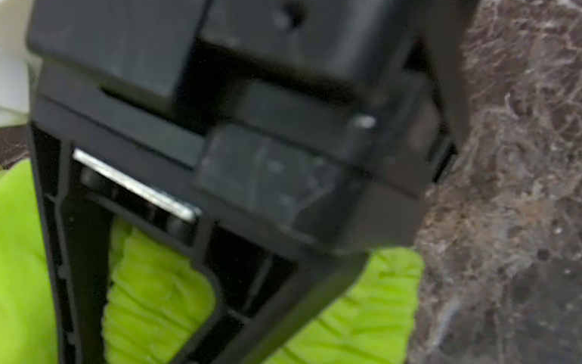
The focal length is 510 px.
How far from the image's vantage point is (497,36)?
21.0cm

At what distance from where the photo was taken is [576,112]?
195mm

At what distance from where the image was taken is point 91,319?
102 mm

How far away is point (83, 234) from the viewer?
0.322 feet

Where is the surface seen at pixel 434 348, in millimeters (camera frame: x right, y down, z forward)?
(41, 48, 173)

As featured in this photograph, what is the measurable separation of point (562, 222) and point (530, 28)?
63mm

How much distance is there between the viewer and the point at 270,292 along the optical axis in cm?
8.5

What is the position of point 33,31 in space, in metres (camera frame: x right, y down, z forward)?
(-0.034, -0.020, 0.066)

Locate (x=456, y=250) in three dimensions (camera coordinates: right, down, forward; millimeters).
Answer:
(48, 21, 184)

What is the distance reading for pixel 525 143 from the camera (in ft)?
0.636

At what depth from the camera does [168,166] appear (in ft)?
0.268

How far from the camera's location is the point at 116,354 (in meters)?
0.103

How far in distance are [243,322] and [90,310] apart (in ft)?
0.130

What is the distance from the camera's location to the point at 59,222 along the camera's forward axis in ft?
0.308

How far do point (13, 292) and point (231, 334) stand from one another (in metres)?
0.082
